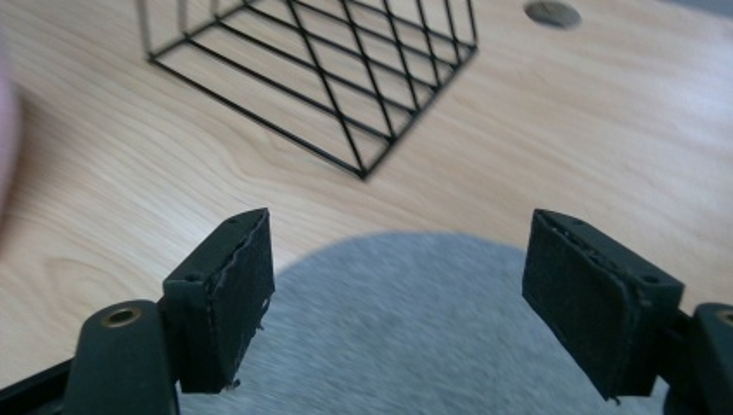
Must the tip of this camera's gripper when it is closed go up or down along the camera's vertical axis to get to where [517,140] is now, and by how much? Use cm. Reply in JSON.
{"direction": "up", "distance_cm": 4.9}

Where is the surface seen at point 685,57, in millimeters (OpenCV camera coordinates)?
(259, -121, 302)

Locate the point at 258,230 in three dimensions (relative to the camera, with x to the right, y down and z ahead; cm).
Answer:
(-2.6, 0.6, 9.1)

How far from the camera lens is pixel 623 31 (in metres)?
0.32

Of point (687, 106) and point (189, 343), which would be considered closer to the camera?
point (189, 343)

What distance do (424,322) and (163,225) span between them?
0.464ft

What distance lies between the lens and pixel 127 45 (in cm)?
28.2

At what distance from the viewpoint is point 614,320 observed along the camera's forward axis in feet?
0.23

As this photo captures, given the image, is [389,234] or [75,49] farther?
[75,49]

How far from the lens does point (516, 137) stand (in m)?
0.24

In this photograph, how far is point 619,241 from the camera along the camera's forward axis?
20.2 centimetres

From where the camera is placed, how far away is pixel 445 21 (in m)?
0.32

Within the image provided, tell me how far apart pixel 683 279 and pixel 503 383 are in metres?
0.12

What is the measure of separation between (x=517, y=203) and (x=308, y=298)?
128 millimetres

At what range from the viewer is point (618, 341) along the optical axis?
6.8 centimetres

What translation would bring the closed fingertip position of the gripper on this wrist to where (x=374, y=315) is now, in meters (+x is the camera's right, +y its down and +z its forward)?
(-0.005, 0.042, 0.056)

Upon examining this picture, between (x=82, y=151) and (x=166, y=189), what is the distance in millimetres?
64

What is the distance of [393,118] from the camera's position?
24.7 centimetres

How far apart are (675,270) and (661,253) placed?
10mm

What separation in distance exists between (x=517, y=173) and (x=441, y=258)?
0.265 feet

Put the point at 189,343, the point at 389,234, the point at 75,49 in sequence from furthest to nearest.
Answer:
the point at 75,49, the point at 389,234, the point at 189,343

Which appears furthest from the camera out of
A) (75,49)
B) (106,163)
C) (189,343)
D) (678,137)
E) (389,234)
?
(75,49)

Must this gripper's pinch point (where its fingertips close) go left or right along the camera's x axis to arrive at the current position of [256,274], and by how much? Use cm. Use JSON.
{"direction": "left", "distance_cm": 3.5}

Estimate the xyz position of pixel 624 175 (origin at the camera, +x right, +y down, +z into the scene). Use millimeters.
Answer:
(158, -19, 228)

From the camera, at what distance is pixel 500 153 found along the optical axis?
0.768ft

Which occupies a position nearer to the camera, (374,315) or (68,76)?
(374,315)

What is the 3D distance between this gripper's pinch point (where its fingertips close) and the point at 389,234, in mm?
79
